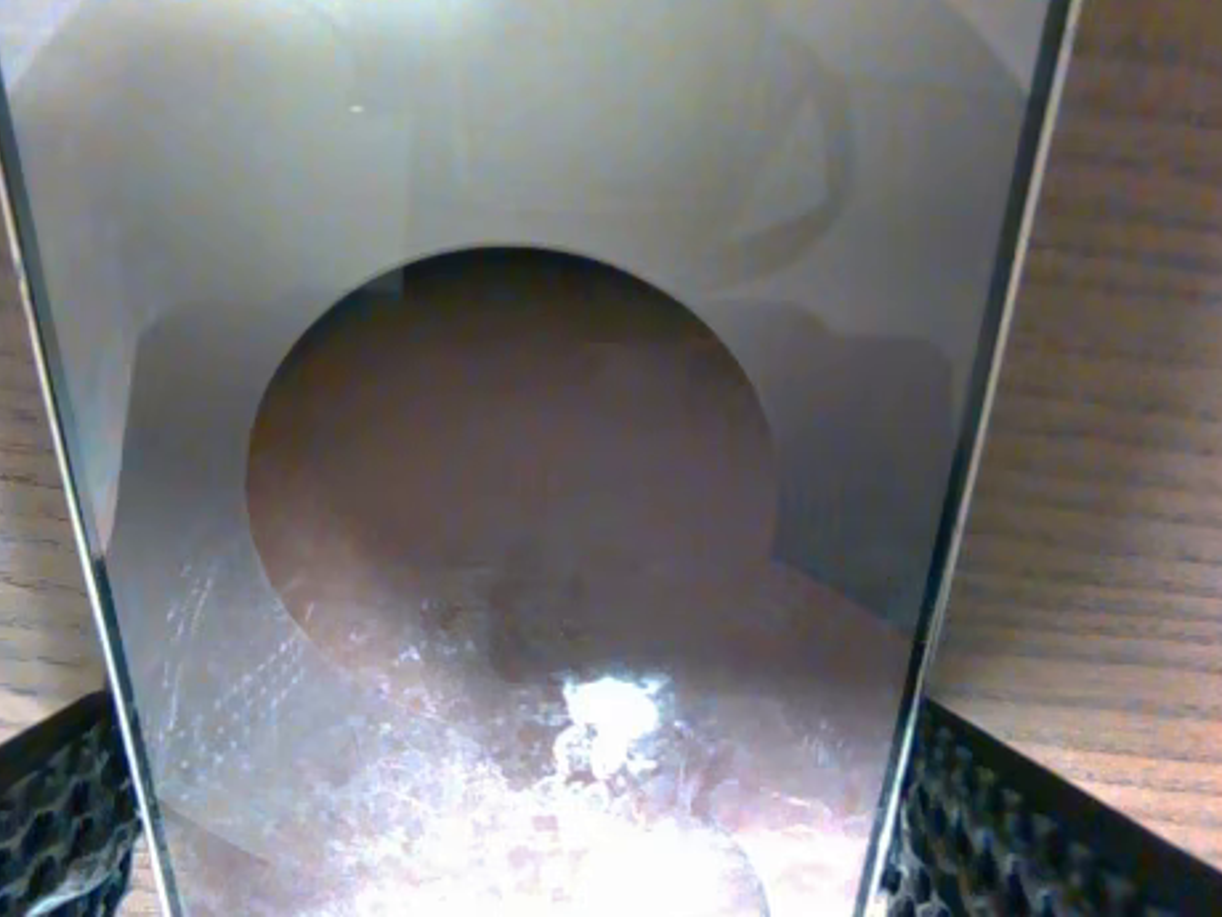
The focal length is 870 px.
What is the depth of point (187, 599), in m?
0.083
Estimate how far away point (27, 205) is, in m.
0.071
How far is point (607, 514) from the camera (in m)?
0.080
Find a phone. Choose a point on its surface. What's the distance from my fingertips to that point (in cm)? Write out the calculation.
Where the fingertips would meet: pixel (503, 746), depth ≈ 9.5 cm
Phone: pixel (519, 243), depth ≈ 7.2 cm
Forward = object depth − fingertip depth = 7.2 − 9.5 = -2.3 cm
Right of the fingertips ≈ 0.2 cm
Down from the fingertips ≈ -5.0 cm
Total distance = √(forward² + right² + down²) = √((-2.3)² + 0.2² + (-5.0)²) = 5.5 cm
